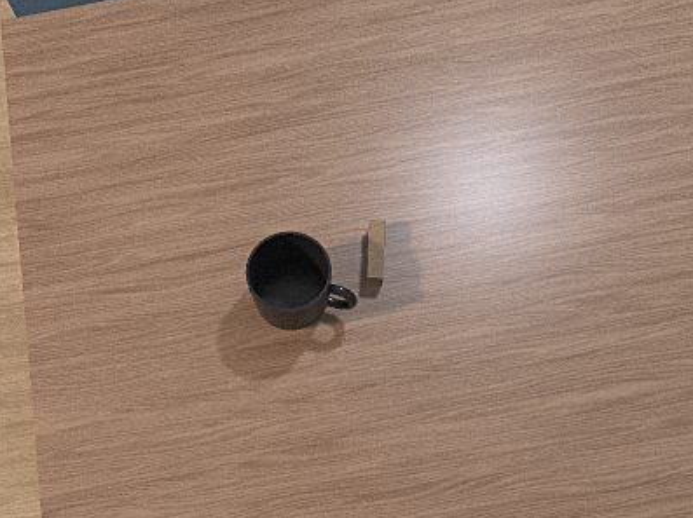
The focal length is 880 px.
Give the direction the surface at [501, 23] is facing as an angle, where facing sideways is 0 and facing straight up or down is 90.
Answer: 90 deg
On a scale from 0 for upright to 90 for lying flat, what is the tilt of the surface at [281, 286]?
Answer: 90 deg
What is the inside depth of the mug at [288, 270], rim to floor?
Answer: 6.6 centimetres
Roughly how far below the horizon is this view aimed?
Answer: 68 deg
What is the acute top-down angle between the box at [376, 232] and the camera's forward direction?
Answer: 1 deg
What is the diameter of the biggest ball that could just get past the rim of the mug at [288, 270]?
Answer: 7.8 centimetres
